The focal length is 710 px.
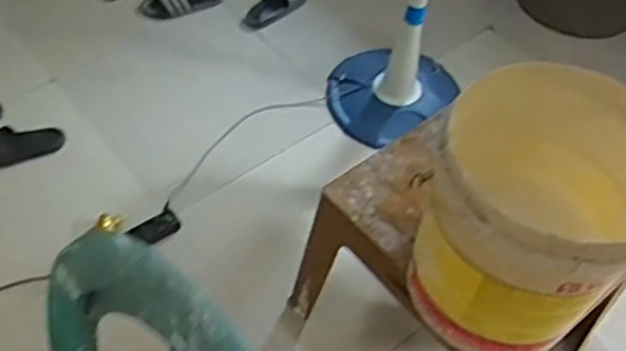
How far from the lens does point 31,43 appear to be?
213.6 centimetres

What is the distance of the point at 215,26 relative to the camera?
7.371 ft

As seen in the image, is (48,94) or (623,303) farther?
(48,94)

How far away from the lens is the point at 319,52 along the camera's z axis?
2.207 metres

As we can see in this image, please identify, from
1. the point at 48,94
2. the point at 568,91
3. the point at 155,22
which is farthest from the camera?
the point at 155,22

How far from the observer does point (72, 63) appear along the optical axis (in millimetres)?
2107

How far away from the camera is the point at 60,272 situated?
2.537 feet

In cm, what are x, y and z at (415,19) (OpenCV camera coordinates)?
(25.8, -40.0, 185.5)

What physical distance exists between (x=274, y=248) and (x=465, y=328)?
812 millimetres

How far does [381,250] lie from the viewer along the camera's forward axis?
4.237 feet

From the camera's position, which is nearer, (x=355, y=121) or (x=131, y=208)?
(x=131, y=208)

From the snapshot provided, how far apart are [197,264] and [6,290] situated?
1.524 ft

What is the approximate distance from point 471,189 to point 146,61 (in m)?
1.466

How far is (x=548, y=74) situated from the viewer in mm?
1070

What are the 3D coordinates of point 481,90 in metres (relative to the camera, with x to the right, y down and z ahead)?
(0.257, -0.132, 1.122)

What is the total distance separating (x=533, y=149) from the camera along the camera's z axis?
112.5cm

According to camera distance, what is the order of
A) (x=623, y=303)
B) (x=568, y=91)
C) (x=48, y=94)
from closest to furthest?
(x=568, y=91)
(x=623, y=303)
(x=48, y=94)

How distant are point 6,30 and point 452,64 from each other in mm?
1489

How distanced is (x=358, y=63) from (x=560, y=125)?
43.25 inches

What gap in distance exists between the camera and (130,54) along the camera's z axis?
2.138 m

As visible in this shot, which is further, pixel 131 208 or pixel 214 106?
pixel 214 106

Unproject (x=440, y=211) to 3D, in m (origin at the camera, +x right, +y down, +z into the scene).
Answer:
(0.171, 0.049, 0.983)

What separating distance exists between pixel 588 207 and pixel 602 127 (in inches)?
4.85
